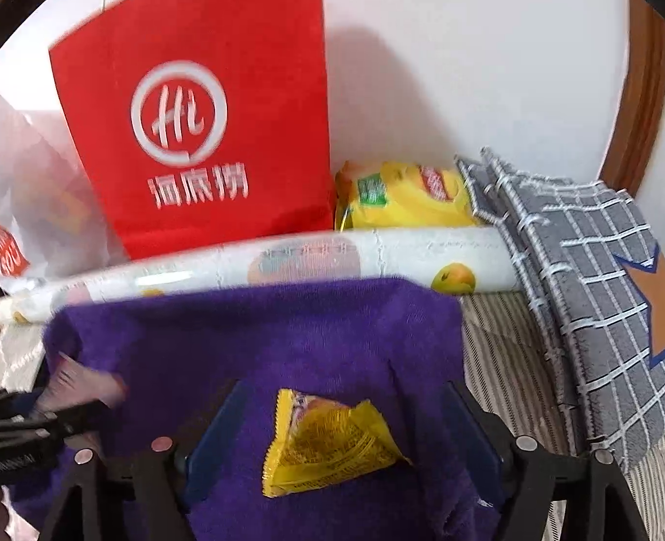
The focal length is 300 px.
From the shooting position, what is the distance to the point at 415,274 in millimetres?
217

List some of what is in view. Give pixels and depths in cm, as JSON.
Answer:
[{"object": "purple terry towel", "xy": [261, 335], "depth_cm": 21.3}]

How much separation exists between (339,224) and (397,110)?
0.167m

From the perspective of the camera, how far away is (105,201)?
222 millimetres

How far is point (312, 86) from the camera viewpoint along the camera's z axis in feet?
0.561

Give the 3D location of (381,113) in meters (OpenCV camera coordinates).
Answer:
(0.054, -0.183, 0.309)

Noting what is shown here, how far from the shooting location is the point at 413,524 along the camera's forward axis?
4.51 inches

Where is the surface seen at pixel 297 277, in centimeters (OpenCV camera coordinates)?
(-2.5, 0.5, 21.4)

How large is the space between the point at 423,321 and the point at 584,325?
11.6 cm

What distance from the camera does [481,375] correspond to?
0.191 meters

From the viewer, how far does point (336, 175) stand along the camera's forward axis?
31.8 cm

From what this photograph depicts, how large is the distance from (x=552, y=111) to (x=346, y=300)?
0.385 metres

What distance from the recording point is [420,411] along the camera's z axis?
15.0 centimetres

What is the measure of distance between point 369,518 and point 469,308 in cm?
18.2

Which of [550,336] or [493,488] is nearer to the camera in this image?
[493,488]

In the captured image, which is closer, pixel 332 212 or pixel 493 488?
pixel 493 488

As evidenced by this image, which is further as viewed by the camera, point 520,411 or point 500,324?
point 500,324

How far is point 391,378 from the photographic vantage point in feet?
0.601
